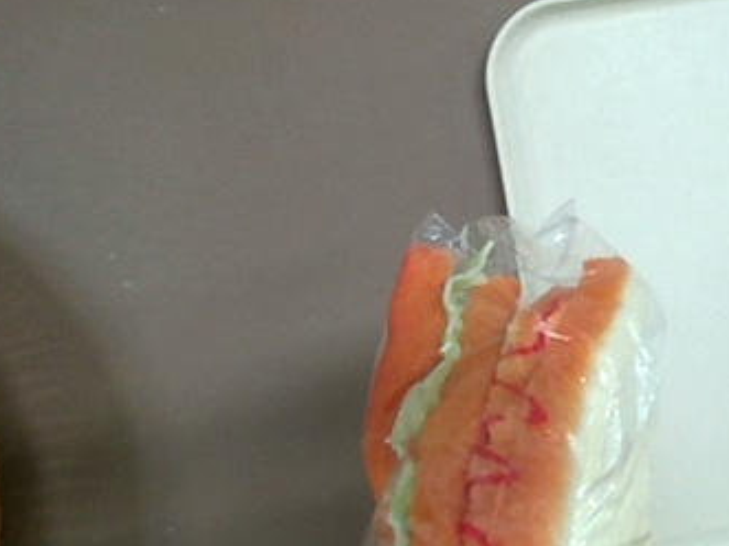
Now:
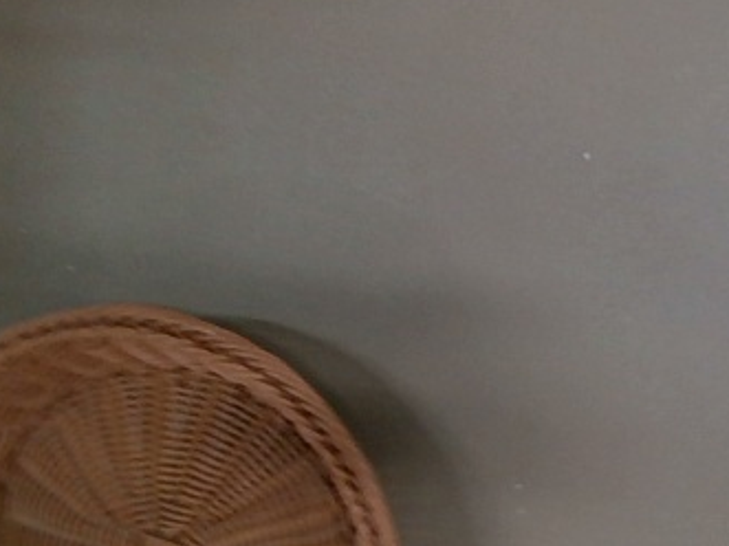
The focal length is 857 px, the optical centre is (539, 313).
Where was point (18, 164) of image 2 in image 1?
out of view
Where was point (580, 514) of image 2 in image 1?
[194, 267]
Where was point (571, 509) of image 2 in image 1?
[182, 266]
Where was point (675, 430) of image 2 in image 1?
[264, 128]
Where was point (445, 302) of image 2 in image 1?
out of view
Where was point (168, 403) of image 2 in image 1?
out of view
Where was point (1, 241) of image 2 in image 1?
out of view
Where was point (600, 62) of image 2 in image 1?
out of view
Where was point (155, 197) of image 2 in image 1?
out of view
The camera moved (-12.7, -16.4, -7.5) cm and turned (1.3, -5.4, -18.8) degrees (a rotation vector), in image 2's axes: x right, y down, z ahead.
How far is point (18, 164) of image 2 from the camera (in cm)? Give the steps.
In image 1: out of view, so can't triangulate
Depth ≈ 48.7 cm
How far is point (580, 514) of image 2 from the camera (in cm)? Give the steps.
In image 1: (194, 267)
Lens distortion: small
Corrected for the turn = (194, 267) rotated by (-1.3, 5.4, 18.8) degrees = (313, 195)
Parallax in y = 195 − 514 = -319 px
Pixels from centre = 195 − 313 = -118 px
Depth = (focal length × move down − pixels from centre × move ahead) / parallax = (857 × (-16.4) − (-118) × (-7.5)) / (-319) = (-14054.8 − 885) / (-319) = -14939.8 / (-319) = 46.8 cm
